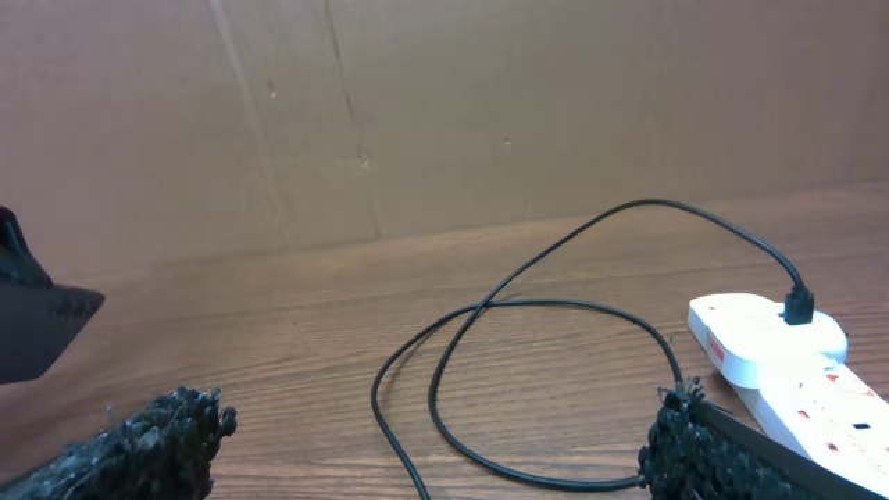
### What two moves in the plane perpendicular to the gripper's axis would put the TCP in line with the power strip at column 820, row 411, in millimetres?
right by 217mm; down by 121mm

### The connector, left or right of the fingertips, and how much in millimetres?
right by 215mm

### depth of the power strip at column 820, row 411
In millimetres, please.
256mm

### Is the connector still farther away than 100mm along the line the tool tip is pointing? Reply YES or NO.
YES

